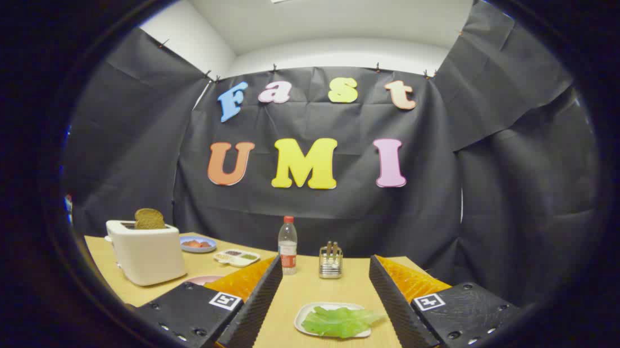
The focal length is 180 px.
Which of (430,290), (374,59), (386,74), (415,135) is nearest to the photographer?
(430,290)

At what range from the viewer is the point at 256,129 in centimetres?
109.6

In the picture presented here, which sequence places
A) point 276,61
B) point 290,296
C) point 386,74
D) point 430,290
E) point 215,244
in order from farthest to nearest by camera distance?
point 276,61, point 386,74, point 215,244, point 290,296, point 430,290

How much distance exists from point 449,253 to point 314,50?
2.346 m

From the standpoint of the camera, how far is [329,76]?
3.667 feet

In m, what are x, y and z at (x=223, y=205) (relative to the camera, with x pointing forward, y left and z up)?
(0.985, 0.528, -0.210)

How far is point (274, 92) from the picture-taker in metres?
1.141

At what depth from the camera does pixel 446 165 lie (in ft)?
2.650

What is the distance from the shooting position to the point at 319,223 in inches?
35.74

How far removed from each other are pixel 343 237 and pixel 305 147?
60.2 cm

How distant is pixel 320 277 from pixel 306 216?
1.528ft

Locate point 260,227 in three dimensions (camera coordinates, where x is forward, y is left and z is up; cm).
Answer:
(93.6, 27.8, -33.3)

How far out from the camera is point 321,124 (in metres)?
1.044

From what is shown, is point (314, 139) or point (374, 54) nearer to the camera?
point (314, 139)

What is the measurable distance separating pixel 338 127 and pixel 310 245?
0.780 m

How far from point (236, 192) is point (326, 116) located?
749 mm

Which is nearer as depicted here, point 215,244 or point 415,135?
point 215,244

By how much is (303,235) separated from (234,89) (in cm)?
130.0

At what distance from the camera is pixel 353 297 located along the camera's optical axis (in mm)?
343

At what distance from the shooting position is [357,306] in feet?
0.887

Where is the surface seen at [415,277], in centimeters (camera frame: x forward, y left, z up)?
(8.4, -6.7, -7.9)

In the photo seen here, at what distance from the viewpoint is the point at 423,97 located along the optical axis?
3.084 feet

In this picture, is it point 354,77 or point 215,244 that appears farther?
point 354,77
